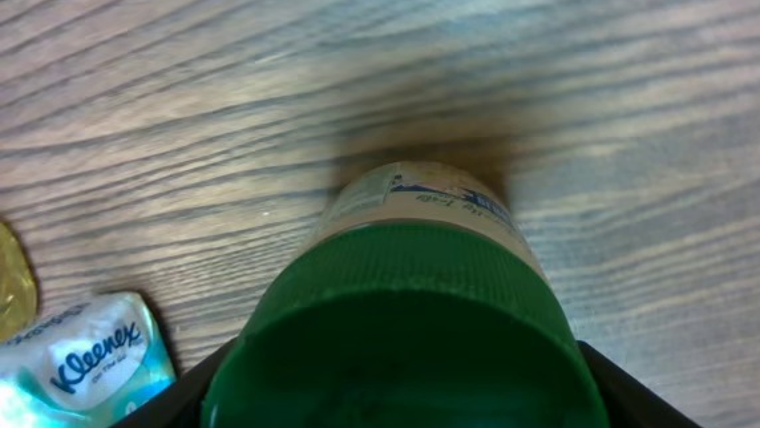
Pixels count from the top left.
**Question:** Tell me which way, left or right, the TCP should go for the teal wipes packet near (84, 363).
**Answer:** left

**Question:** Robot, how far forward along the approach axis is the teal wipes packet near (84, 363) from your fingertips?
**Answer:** 0.03 meters

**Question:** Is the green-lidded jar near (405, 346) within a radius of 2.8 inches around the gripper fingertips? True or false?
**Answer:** true

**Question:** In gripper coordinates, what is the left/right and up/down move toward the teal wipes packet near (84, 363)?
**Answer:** left 0.10 meters and down 0.03 meters

